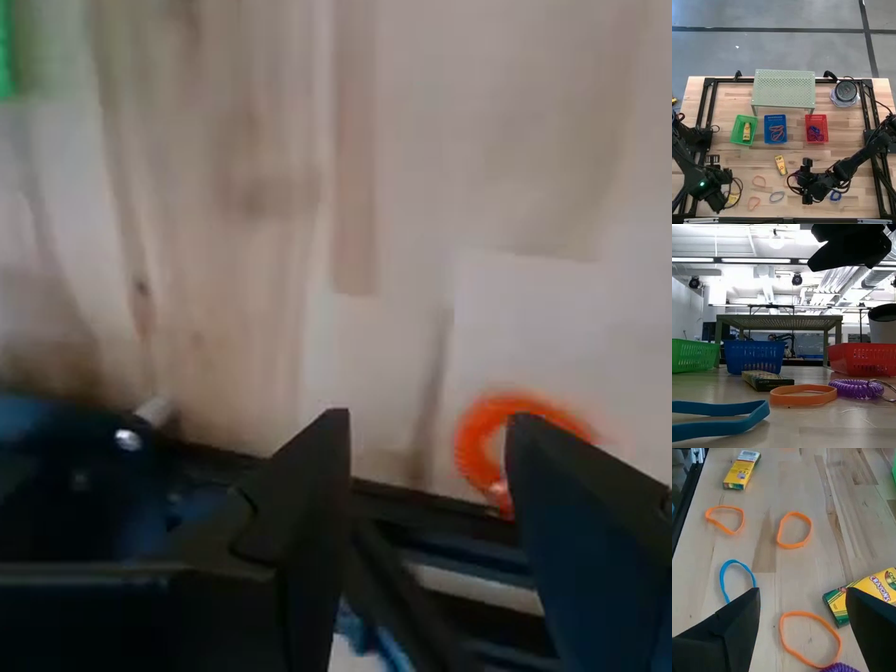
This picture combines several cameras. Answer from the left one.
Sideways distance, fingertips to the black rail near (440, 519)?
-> right 18 millimeters
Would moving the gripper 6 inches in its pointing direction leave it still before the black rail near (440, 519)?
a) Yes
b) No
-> b
